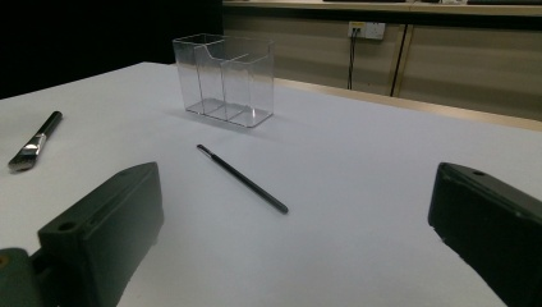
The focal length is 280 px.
Query: Toward which side of the frame must the organizer at column 224, row 63 be moved to get to the thin brush at column 23, row 161? Say left or right.
Result: left
Query: Is the organizer at column 224, row 63 narrow enough for the jaws at an opening of 4 inches?
Result: No
Query: In the image, is the thin brush at column 23, row 161 down or up with respect to the organizer at column 224, row 63?
Result: down
